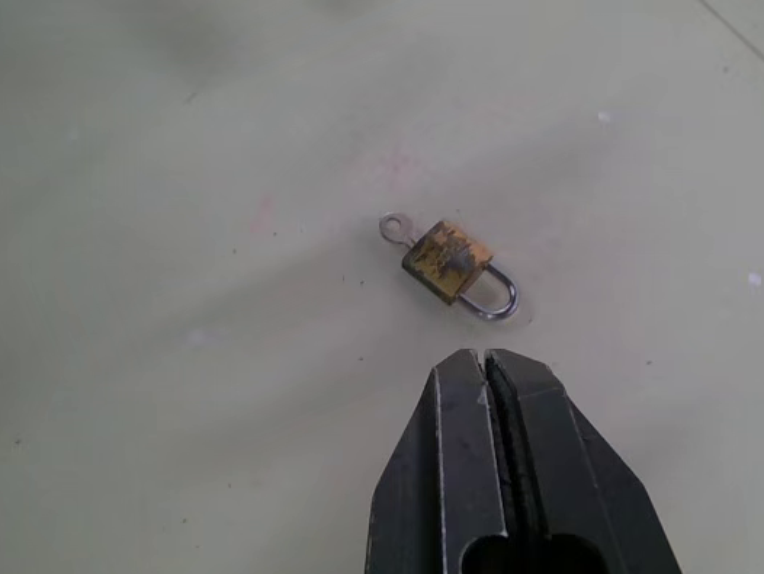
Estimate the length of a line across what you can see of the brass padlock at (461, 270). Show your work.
Actual span ≈ 5.8 cm
Endpoints: (392, 214), (512, 312)
Span in pixels = √((512 − 392)² + (312 − 214)²) = 155 px
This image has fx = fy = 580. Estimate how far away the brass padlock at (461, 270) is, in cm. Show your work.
Distance = focal length × actual span ÷ span in pixels = 580 × 5.8 ÷ 155 = 21.7 cm
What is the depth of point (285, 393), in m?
0.179
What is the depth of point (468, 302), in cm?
20.1
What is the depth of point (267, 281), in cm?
19.5
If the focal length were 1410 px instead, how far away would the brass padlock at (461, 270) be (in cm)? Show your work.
Distance = focal length × actual span ÷ span in pixels = 1410 × 5.8 ÷ 155 = 52.8 cm
